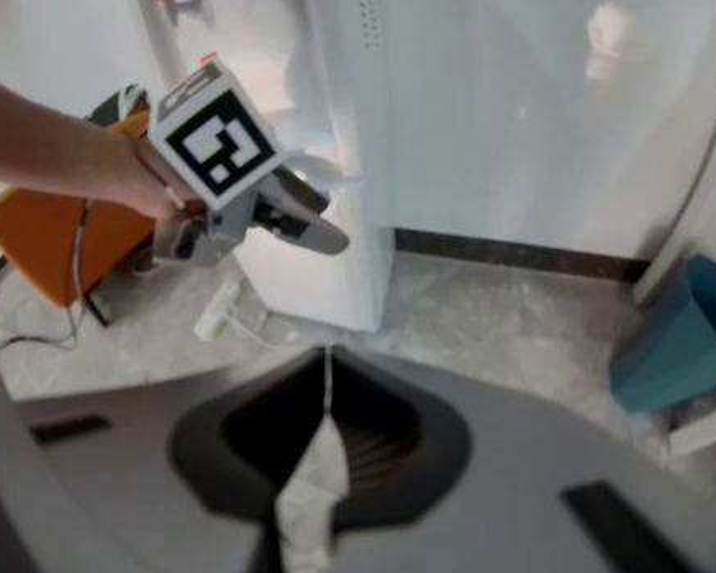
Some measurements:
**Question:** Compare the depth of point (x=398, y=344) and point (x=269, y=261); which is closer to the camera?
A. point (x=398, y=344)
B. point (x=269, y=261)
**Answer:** B

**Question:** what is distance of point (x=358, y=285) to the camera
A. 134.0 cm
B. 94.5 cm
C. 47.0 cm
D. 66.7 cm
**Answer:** C

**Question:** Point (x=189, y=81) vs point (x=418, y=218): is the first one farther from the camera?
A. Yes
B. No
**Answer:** B

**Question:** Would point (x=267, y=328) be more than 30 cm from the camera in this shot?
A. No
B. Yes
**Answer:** B

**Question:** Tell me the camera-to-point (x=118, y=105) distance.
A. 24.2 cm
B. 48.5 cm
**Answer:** B

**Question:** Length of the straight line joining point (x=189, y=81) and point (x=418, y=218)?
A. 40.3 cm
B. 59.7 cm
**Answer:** B

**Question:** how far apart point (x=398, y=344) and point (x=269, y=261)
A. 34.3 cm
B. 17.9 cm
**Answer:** A

